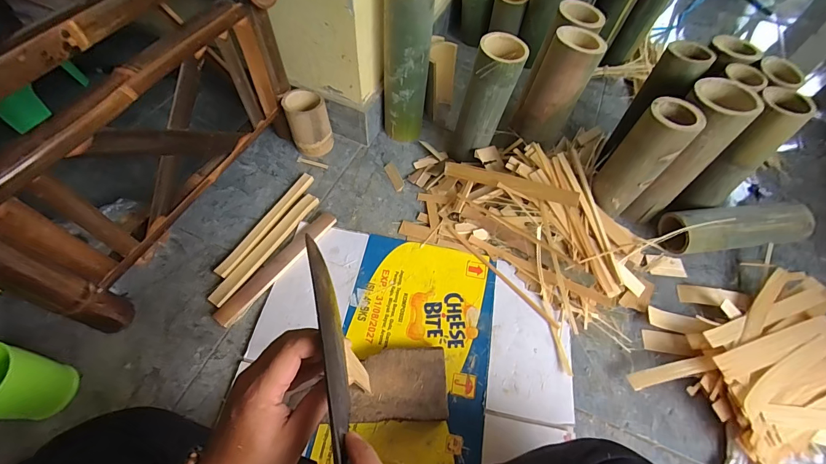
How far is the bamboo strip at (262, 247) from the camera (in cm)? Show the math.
Edges: (315, 196), (212, 304)
Physical size ≈ 28.7 cm
Size in pixels = √((315 - 212)² + (304 - 196)²) = 149 px
Focal length ≈ 370 px
Depth = focal length · physical size / size in pixels = 370 · 28.7 / 149 = 71.3 cm
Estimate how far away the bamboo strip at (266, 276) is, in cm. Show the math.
Edges: (218, 323), (331, 214)
Physical size ≈ 29.6 cm
Size in pixels = √((331 - 218)² + (323 - 214)²) = 157 px
Depth = focal length · physical size / size in pixels = 370 · 29.6 / 157 = 69.8 cm
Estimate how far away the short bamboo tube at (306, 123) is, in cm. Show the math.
Edges: (297, 89), (320, 158)
Physical size ≈ 16.0 cm
Size in pixels = √((320 - 297)² + (158 - 89)²) = 73 px
Depth = focal length · physical size / size in pixels = 370 · 16.0 / 73 = 81.1 cm
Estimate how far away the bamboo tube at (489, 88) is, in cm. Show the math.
Edges: (504, 32), (468, 160)
Physical size ≈ 26.4 cm
Size in pixels = √((504 - 468)² + (160 - 32)²) = 133 px
Depth = focal length · physical size / size in pixels = 370 · 26.4 / 133 = 73.4 cm
